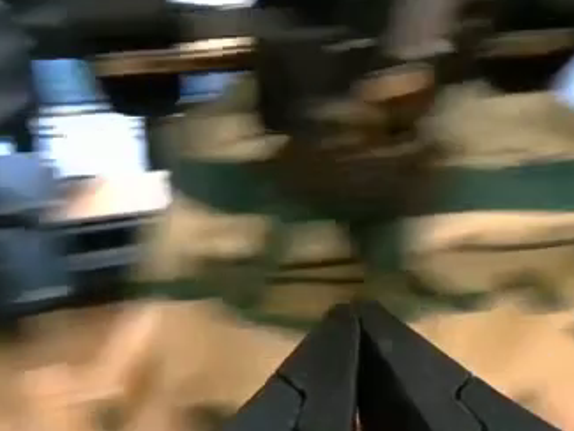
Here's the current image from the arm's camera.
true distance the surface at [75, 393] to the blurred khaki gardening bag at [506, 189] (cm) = 21.1
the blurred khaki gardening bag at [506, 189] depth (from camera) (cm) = 20.6
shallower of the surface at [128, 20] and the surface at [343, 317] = surface at [343, 317]
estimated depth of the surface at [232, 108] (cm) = 19.2
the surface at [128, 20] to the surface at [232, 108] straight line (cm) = 4.2
